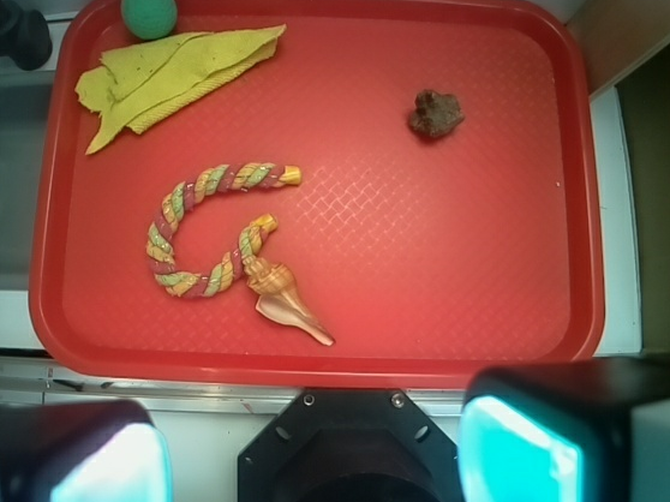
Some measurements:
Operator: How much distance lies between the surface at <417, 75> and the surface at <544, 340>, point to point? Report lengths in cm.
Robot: About 21.0 cm
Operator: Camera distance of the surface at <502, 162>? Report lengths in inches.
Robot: About 11.4 in
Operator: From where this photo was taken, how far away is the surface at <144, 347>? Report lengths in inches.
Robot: About 10.0 in
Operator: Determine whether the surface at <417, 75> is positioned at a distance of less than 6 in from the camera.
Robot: No
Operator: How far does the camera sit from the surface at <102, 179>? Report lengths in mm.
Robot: About 265 mm
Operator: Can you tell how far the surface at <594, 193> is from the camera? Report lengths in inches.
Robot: About 11.0 in
